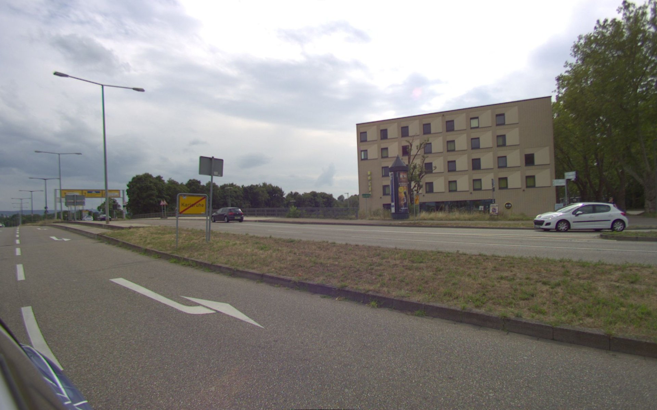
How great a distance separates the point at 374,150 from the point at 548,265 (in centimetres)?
4688

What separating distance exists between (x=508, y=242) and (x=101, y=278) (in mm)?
11604

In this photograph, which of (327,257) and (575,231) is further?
(575,231)

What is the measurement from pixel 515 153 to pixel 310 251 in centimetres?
4421

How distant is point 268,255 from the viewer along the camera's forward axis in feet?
28.9

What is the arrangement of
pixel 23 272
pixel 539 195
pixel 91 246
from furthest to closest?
pixel 539 195
pixel 91 246
pixel 23 272

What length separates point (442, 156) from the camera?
47.9 metres

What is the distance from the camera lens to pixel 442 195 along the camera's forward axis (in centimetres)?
4785

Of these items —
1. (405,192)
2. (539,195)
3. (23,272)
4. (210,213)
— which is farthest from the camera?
(539,195)

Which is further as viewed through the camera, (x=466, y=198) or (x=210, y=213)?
(x=466, y=198)

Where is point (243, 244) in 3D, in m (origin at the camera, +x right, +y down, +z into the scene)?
(-2.53, 1.26, 10.80)

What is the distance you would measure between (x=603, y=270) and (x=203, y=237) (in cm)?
1216

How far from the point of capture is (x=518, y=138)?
44.2 meters

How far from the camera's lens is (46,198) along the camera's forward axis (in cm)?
7715

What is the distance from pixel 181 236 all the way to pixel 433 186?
40554 millimetres

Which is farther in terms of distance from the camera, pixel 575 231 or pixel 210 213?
pixel 575 231

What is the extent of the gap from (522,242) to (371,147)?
41.8 m

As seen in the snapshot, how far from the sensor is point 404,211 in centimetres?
2874

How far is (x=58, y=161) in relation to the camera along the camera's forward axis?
5123 cm

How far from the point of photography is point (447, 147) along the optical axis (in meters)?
47.8

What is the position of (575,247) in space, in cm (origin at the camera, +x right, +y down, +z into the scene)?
(713, 120, 966)

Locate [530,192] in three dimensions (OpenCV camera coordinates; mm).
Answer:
(26436, -1359, 43627)

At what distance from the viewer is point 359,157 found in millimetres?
52830
